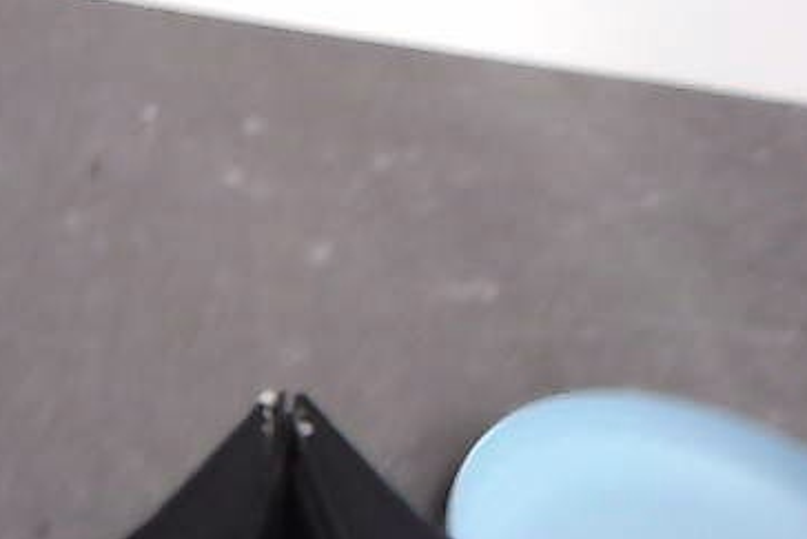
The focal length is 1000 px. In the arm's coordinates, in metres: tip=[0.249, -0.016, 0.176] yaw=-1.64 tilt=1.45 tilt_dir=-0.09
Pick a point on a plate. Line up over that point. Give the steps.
Plate: at (712, 520)
Where the gripper would land: below the image
Error right in the image ≈ 0.202 m
Error up in the image ≈ 0.192 m
Image right, in the arm's axes = (cos(yaw), sin(yaw)) = (cos(-1.64), sin(-1.64)) = (-0.069, -0.998)
Image up, in the arm's axes = (-sin(yaw), cos(yaw)) = (0.998, -0.069)
Move = error right × image right + error up × image up = 0.202 × (-0.069, -0.998) + 0.192 × (0.998, -0.069) = (0.178, -0.215) m
Goal = tip + move = (0.249, -0.016) + (0.178, -0.215) = (0.427, -0.231) m
Distance to move = √(0.178² + (-0.215)²) = 0.279 m
Lined up already (within 0.02 m)? 0.279 ≥ 0.02, so no
